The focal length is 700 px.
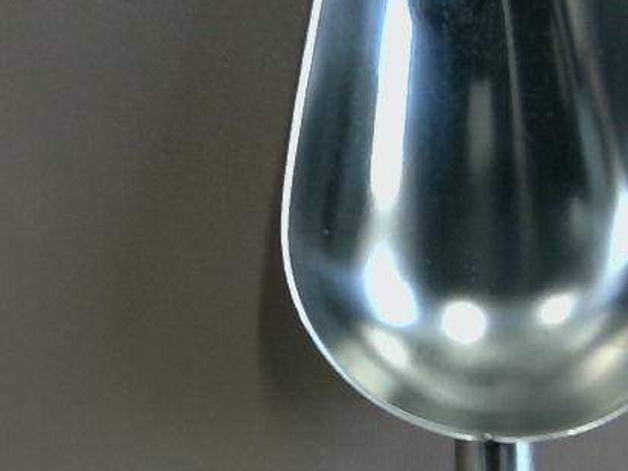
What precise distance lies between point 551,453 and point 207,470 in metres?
0.10

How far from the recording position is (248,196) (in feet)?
0.64

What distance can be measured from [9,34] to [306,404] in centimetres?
13.2

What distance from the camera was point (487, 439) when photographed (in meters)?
0.15

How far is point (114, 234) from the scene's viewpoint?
0.20m

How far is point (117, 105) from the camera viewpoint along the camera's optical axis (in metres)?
0.20

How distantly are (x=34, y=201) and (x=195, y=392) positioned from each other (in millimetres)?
71

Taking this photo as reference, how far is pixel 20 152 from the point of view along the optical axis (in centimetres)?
19.6

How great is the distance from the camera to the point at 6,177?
196 millimetres

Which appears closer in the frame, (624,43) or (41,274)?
(624,43)

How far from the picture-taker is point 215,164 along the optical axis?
0.20m

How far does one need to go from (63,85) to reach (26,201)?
34mm

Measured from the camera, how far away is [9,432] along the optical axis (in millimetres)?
200

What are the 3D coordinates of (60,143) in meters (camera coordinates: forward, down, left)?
(0.196, -0.026, 0.071)

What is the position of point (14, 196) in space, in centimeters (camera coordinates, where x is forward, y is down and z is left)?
(19.7, -1.1, 8.4)

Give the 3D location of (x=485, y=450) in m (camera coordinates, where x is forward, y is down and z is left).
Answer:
(0.171, 0.053, -0.042)

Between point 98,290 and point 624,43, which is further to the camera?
point 98,290

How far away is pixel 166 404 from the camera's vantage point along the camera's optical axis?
19.9 centimetres

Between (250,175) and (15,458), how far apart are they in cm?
10.8

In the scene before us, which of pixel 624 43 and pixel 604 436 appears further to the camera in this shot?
pixel 604 436

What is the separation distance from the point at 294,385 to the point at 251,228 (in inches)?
1.82
